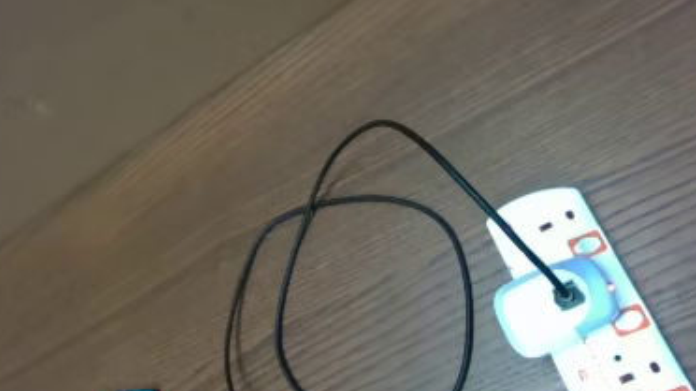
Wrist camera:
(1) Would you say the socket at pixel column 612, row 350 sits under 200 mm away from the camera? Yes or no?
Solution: no
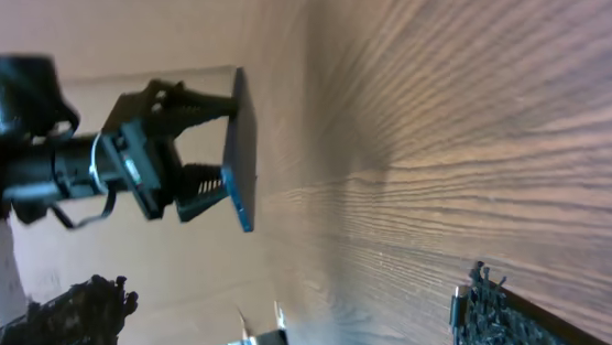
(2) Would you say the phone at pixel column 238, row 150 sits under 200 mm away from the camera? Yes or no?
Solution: no
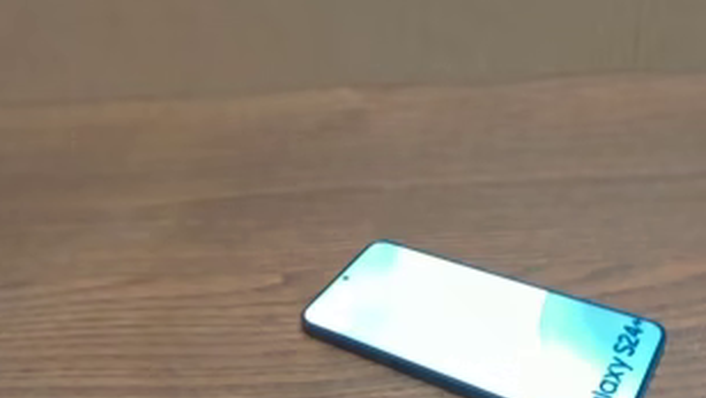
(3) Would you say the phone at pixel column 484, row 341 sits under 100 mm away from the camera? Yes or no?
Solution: no
